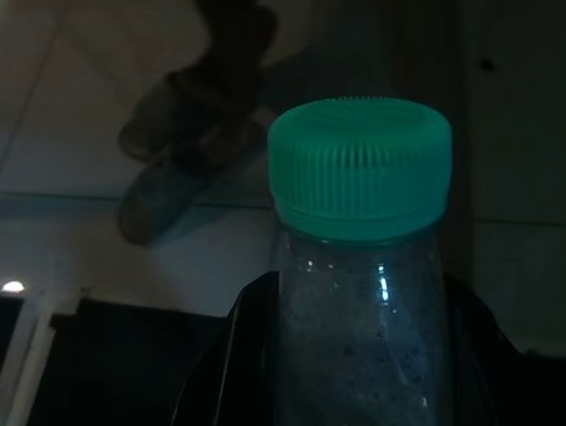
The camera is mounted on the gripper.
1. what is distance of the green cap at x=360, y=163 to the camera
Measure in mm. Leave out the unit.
68
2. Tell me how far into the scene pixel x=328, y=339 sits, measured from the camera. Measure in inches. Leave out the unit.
3.1
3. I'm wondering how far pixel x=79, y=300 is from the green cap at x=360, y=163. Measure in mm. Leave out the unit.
812
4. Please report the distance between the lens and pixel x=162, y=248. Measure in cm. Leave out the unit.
79.7
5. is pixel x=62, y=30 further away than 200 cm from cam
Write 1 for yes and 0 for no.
0
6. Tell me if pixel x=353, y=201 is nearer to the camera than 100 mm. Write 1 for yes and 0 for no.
1
